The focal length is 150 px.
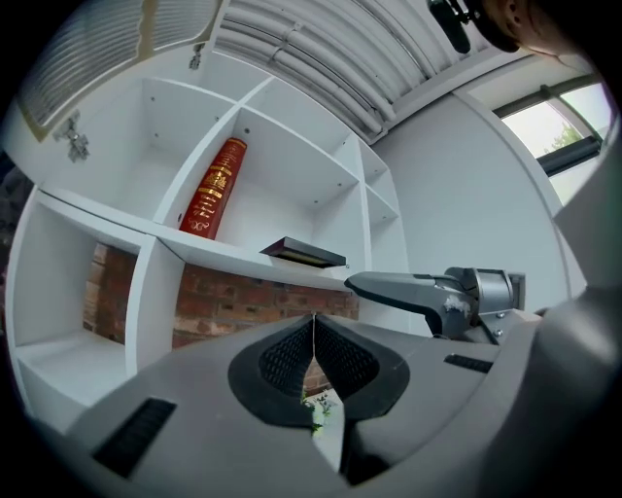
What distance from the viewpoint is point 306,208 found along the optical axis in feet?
1.965

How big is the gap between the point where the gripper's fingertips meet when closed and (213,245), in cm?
15.8

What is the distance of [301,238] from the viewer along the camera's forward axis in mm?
553

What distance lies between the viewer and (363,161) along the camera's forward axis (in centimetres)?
68.4

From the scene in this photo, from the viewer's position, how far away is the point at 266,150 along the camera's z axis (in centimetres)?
35.4

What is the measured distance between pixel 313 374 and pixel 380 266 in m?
0.554

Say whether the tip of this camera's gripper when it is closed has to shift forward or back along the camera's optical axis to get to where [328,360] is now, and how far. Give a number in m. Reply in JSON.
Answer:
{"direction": "back", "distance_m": 0.021}

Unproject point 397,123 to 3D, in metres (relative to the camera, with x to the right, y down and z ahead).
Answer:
(0.837, -1.214, 1.061)

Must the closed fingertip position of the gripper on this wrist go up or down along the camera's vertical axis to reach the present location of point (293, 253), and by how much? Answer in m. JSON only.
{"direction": "up", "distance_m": 0.045}

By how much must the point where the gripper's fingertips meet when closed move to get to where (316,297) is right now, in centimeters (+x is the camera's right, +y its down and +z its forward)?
(0.9, 16.2, 49.8)

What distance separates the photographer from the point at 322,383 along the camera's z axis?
514 millimetres

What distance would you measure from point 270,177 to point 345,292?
615 millimetres

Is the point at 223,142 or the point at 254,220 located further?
the point at 254,220

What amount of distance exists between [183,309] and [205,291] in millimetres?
88

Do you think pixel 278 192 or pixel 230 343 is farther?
pixel 278 192

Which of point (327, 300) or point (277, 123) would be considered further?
point (327, 300)

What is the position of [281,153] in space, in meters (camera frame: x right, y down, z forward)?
(-0.086, -0.261, 0.364)

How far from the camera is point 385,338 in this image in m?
0.069

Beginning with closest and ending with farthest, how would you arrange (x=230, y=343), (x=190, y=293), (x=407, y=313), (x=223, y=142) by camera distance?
1. (x=230, y=343)
2. (x=223, y=142)
3. (x=190, y=293)
4. (x=407, y=313)

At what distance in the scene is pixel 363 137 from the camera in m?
1.100

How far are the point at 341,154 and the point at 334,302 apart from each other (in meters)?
0.676

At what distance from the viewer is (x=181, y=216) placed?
0.630 feet

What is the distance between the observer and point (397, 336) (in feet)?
0.229

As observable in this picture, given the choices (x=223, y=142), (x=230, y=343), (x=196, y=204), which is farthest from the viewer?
(x=223, y=142)

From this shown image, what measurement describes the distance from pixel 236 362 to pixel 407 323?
617 mm

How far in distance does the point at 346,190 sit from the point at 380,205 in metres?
0.172

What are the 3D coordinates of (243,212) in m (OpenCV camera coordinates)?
(-0.222, -0.111, 0.442)
